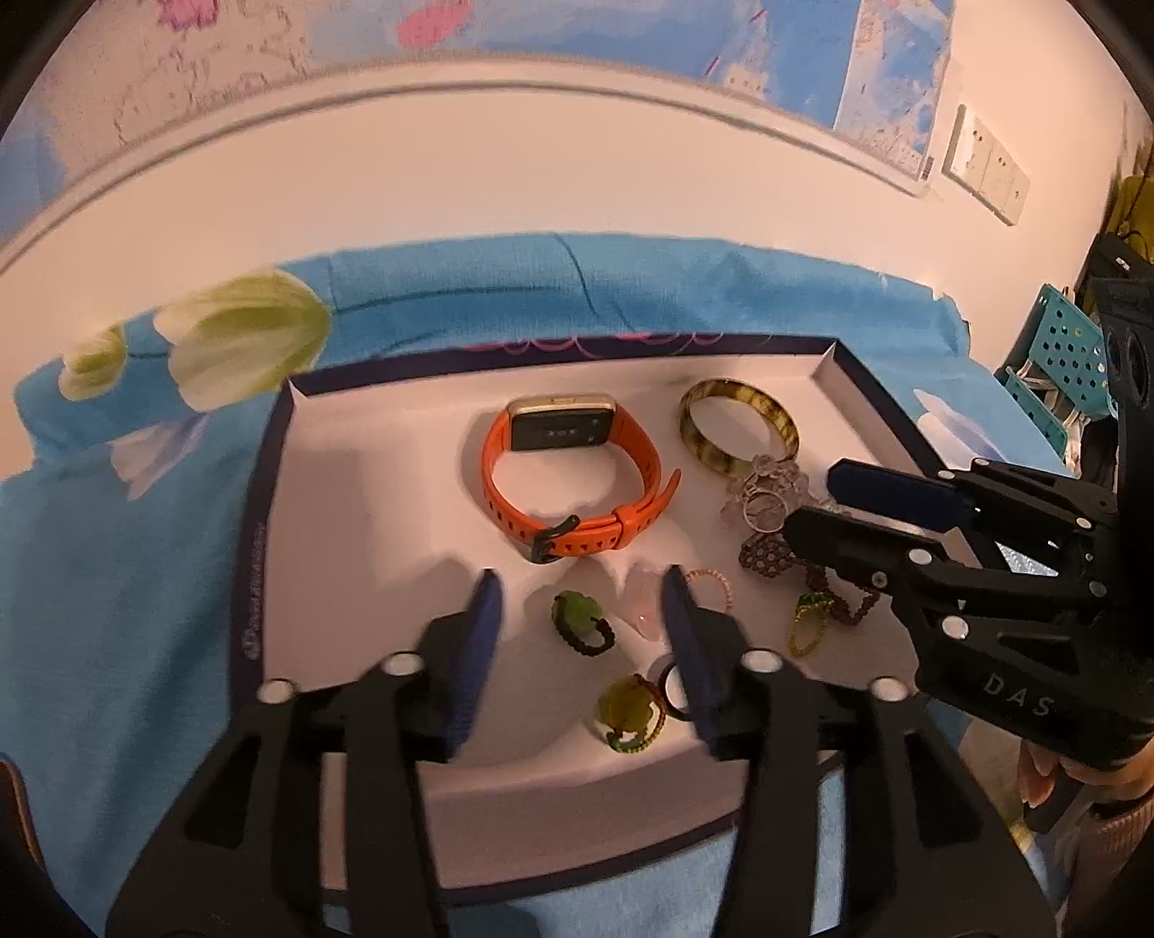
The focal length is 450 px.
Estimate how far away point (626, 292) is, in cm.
25.9
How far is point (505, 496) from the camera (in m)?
0.17
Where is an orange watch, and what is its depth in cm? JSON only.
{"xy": [526, 425], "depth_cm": 16.9}
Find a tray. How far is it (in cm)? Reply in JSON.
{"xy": [366, 532], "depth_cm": 14.7}
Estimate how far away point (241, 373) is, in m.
0.21
